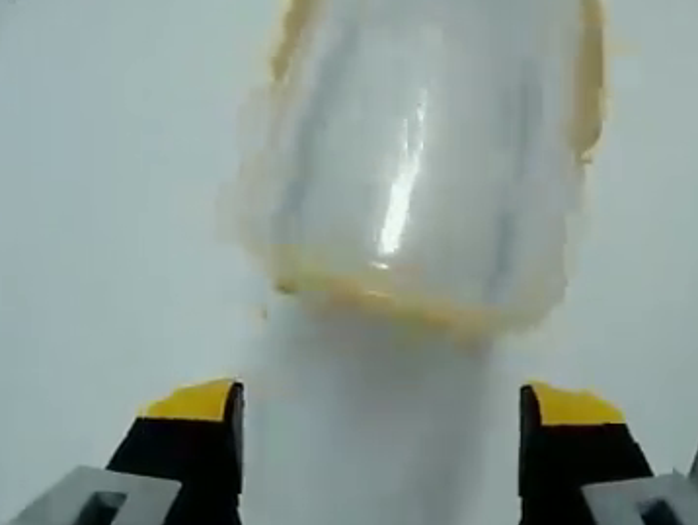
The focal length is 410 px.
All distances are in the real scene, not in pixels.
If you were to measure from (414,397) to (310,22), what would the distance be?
0.200 m

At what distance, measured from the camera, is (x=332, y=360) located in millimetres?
188

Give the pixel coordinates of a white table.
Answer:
(20, 201)

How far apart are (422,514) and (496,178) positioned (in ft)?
0.569

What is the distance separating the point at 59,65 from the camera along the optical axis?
0.213 metres

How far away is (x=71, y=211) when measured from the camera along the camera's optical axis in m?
0.204

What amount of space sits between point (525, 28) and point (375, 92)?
96mm

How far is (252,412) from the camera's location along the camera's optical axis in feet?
0.621

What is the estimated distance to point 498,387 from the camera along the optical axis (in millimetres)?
181

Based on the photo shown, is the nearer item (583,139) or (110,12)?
(583,139)

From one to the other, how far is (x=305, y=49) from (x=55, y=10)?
22.9 cm

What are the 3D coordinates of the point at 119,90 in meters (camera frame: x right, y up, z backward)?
(-0.141, 0.096, -0.206)

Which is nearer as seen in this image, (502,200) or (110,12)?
(502,200)

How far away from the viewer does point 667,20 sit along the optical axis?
0.179 metres

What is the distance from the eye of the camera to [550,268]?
0.595 ft

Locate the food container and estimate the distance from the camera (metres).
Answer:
[422, 102], 0.190 metres

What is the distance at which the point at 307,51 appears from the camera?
0.196 metres

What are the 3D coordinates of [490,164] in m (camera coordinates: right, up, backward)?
(0.068, 0.046, -0.186)
